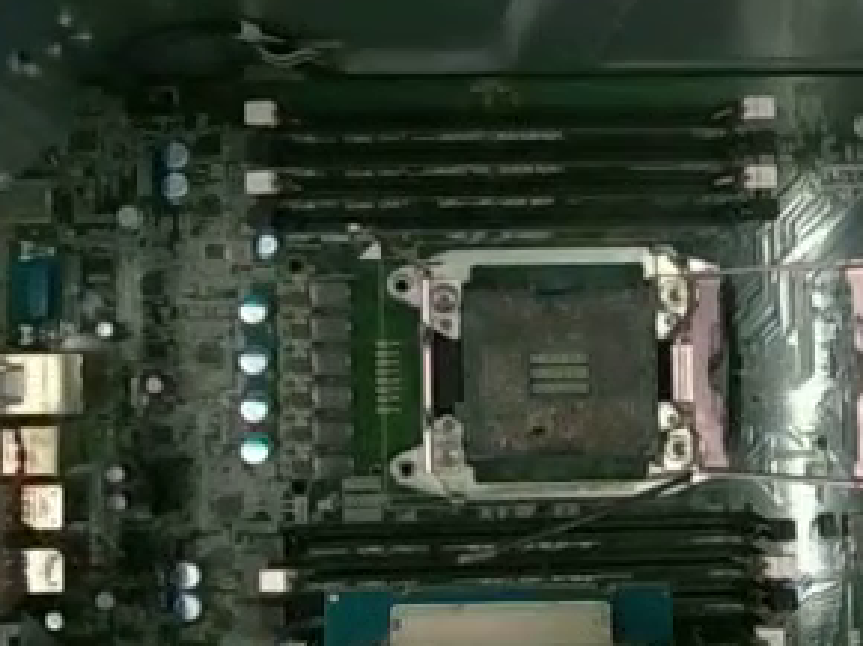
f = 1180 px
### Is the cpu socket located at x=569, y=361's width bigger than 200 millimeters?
No

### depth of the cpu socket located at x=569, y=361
14.1 inches

